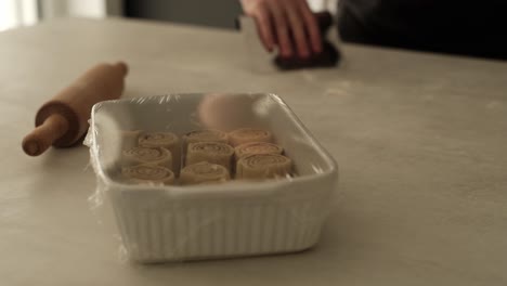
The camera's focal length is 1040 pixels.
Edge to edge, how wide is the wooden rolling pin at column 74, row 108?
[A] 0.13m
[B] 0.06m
B

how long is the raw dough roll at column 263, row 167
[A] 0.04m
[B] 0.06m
B

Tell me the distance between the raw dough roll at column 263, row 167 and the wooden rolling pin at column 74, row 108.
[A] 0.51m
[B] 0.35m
B

